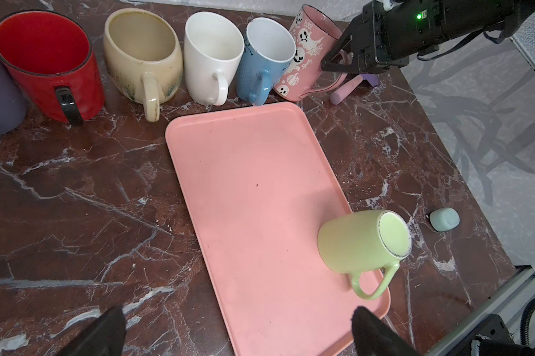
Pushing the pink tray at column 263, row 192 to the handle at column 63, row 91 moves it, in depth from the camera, closer
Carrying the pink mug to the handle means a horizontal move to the left in the frame.
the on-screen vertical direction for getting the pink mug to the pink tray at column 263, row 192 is down
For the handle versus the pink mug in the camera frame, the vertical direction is down.
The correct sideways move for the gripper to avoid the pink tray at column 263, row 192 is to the left.
